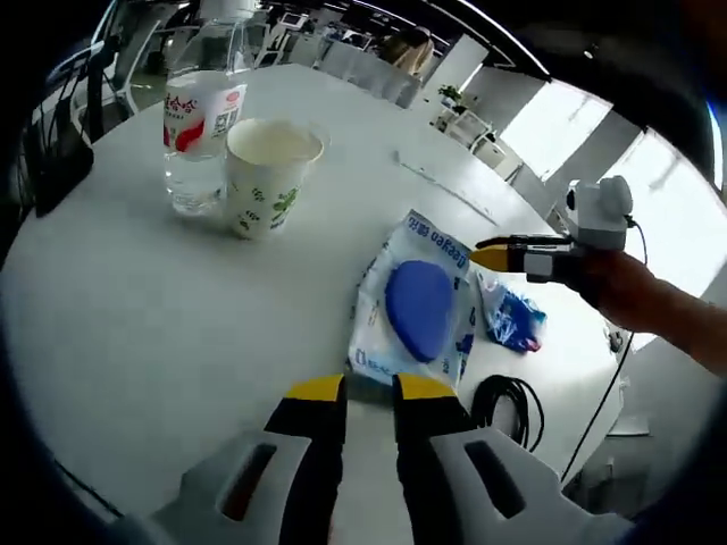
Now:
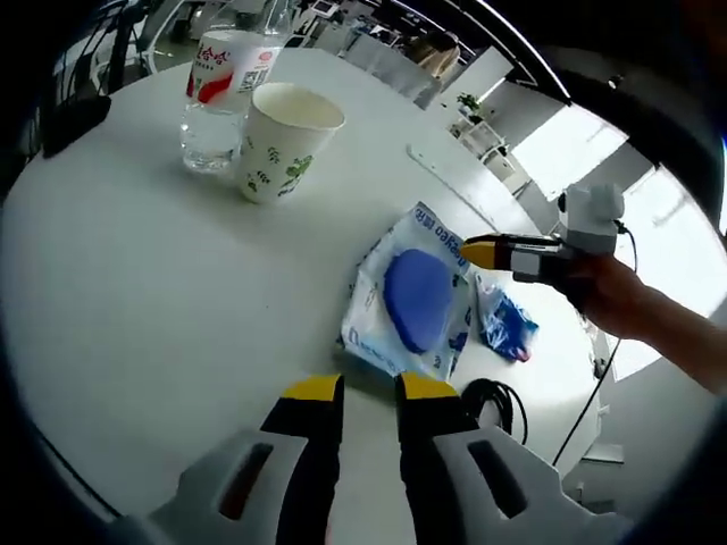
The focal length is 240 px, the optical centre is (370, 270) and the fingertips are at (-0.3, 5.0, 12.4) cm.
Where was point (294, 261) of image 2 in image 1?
[294, 291]
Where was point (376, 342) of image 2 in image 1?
[383, 358]
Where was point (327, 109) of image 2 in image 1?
[302, 142]
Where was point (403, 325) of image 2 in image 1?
[409, 336]
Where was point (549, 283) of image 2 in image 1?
[561, 281]
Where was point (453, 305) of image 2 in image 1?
[457, 309]
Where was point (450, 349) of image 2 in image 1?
[457, 352]
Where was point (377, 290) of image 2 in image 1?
[379, 307]
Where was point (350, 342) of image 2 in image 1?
[357, 363]
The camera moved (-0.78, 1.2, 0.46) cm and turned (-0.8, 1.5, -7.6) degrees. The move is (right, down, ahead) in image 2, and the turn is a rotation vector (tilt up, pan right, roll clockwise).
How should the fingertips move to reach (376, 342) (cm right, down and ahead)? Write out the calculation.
In image 1: (383, 358)
Lens distortion: too large to triangulate
Depth: about 15.8 cm
Right of the camera: about 0.4 cm
Down from the camera: about 4.9 cm
Offset = (right, down, depth) - fingertips = (0.4, 4.9, 15.8) - (-0.3, 5.0, 12.4) = (0.7, -0.1, 3.4) cm
Between the fingers? no
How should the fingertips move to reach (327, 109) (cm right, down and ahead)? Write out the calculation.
In image 1: (302, 142)
Lens distortion: too large to triangulate
Depth: about 15.1 cm
Right of the camera: about -3.2 cm
Down from the camera: about -12.2 cm
Offset = (right, down, depth) - fingertips = (-3.2, -12.2, 15.1) - (-0.3, 5.0, 12.4) = (-2.9, -17.2, 2.7) cm
Between the fingers? no
